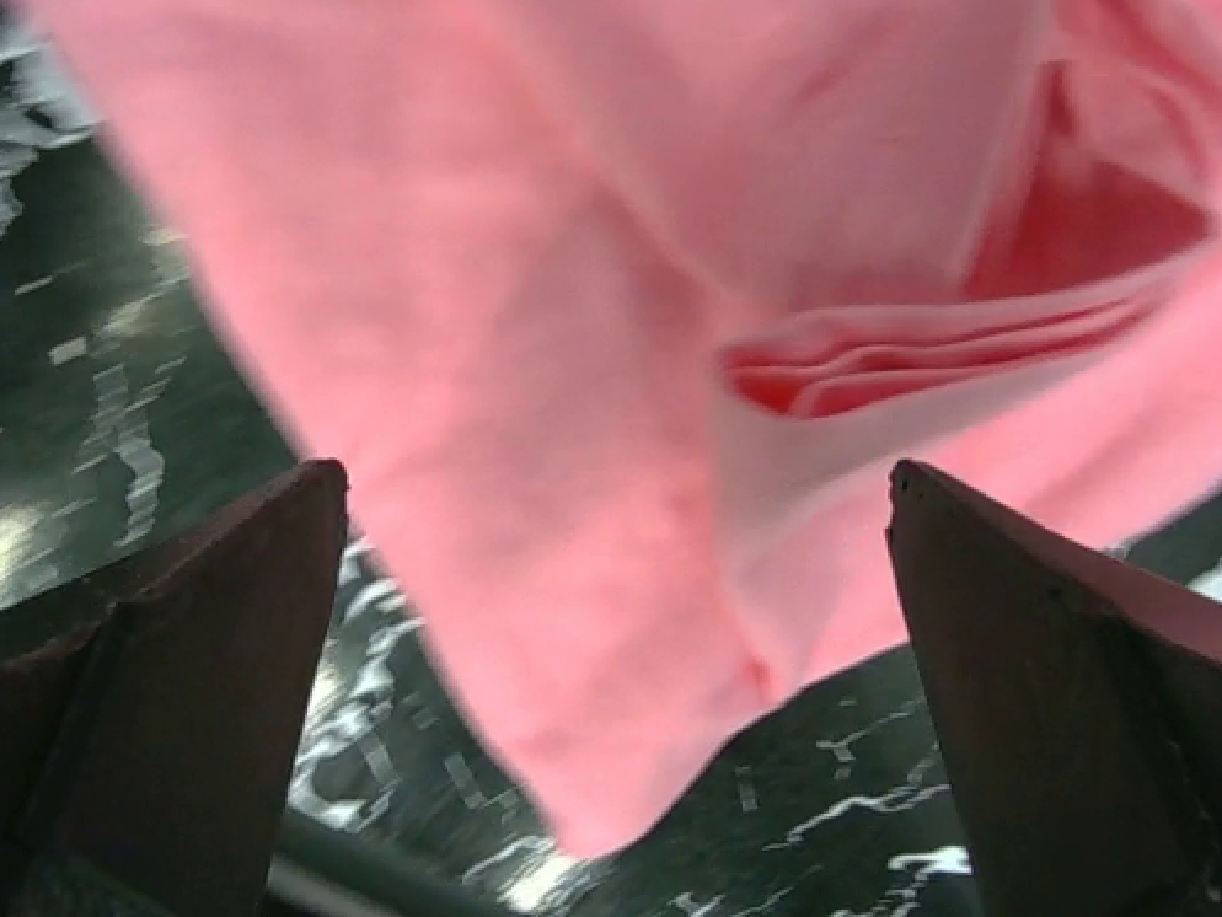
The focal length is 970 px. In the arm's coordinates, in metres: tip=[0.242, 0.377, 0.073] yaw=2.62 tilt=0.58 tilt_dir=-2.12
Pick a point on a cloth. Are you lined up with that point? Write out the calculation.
Cloth: pixel (652, 148)
Spot straight below the gripper: (609, 393)
Gap right in the picture ≈ 0.008 m
Gap up in the picture ≈ 0.048 m
Picture right, in the arm's axes = (cos(yaw), sin(yaw)) = (cos(2.62), sin(2.62)) = (-0.867, 0.498)
Picture up, in the arm's axes = (-sin(yaw), cos(yaw)) = (-0.498, -0.867)
Move = gap right × picture right + gap up × picture up = 0.008 × (-0.867, 0.498) + 0.048 × (-0.498, -0.867) = (-0.031, -0.038) m
Target = tip + move = (0.242, 0.377) + (-0.031, -0.038) = (0.211, 0.339) m
Length of the move = √((-0.031)² + (-0.038)²) = 0.049 m
Lined up (within 0.02 m)? 0.049 ≥ 0.02, so no
